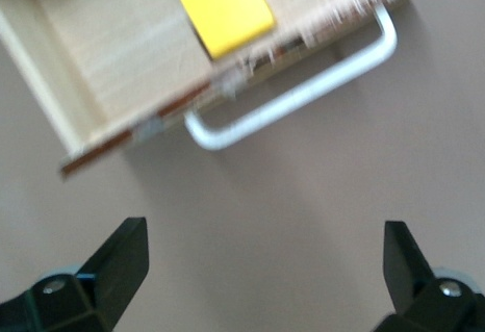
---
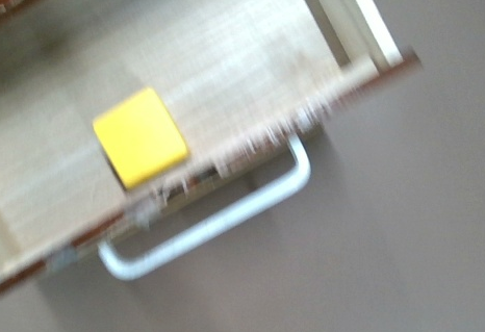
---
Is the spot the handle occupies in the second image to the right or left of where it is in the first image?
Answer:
left
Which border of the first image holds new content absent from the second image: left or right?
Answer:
left
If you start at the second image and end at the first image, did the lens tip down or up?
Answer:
down
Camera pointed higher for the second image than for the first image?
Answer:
yes
